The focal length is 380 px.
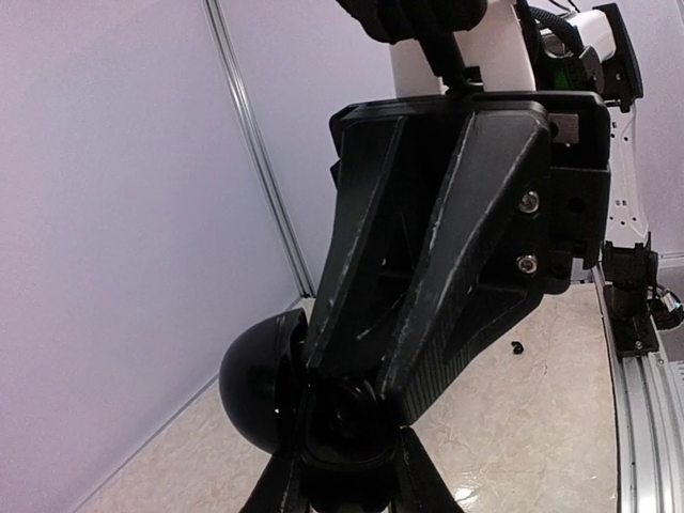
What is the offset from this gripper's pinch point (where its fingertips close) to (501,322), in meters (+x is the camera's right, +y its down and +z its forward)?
(0.045, -0.032, 0.009)

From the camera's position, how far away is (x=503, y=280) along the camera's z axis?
11.0cm

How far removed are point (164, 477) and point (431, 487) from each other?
1.949 ft

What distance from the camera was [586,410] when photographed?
37.6 centimetres

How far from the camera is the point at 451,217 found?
0.078 meters

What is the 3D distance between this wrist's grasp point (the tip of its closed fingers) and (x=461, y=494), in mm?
348

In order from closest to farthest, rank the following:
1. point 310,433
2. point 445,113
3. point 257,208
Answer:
point 310,433 → point 445,113 → point 257,208

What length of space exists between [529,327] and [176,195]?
72.2 cm

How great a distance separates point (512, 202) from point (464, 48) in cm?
6.2

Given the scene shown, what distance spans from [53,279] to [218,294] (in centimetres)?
37.4

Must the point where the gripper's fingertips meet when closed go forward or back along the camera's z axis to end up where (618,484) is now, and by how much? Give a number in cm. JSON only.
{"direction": "forward", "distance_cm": 17.2}

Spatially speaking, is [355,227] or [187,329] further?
[187,329]

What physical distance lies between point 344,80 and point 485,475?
0.769m

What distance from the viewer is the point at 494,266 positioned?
109mm

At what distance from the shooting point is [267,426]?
6.8 centimetres

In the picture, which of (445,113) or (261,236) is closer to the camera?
(445,113)

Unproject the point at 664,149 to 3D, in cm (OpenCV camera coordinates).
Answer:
(61.6, -20.7, 51.9)

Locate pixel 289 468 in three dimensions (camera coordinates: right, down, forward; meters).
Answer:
(-0.010, 0.040, 0.064)

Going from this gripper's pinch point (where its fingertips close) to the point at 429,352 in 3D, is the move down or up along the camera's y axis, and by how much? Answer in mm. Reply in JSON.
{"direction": "up", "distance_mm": 32}

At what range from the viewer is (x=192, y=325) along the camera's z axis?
0.740 m

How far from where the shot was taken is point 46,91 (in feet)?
1.549

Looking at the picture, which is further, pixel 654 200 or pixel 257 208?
pixel 257 208

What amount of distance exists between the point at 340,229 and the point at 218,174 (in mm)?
816

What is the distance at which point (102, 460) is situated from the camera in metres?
0.511

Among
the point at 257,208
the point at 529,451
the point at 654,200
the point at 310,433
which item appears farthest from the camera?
the point at 257,208

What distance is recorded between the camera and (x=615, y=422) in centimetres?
34.2

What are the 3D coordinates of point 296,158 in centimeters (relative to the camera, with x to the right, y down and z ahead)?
(-11.5, -24.3, 90.9)
